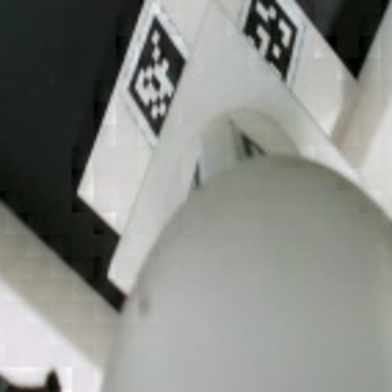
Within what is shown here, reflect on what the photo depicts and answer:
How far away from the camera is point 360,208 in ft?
0.218

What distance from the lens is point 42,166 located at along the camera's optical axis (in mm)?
191

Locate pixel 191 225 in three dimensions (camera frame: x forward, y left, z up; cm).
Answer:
(6.8, 0.1, -0.3)

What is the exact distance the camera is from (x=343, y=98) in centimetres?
17.9

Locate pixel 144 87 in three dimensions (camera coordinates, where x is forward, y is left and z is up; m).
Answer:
(0.177, 0.020, 0.025)

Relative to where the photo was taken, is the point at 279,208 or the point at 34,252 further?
the point at 34,252

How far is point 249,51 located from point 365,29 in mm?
85

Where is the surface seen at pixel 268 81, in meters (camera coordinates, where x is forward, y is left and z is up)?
(0.127, -0.022, 0.019)

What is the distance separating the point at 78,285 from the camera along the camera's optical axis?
196 millimetres

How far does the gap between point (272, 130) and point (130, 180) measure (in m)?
0.078

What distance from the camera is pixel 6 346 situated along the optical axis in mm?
172

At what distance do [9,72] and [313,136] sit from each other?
0.124 meters

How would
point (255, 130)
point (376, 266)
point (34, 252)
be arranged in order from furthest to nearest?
point (34, 252), point (255, 130), point (376, 266)

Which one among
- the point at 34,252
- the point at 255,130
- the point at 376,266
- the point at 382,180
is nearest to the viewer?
the point at 376,266

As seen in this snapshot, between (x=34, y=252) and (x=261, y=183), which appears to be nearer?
(x=261, y=183)

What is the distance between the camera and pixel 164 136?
5.09 inches

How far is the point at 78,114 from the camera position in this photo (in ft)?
0.615

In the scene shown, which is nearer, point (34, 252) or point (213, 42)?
point (213, 42)

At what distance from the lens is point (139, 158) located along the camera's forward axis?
0.183m

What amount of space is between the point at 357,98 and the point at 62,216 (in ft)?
0.429

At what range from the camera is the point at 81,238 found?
19.8 cm

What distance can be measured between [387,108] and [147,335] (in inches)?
5.06
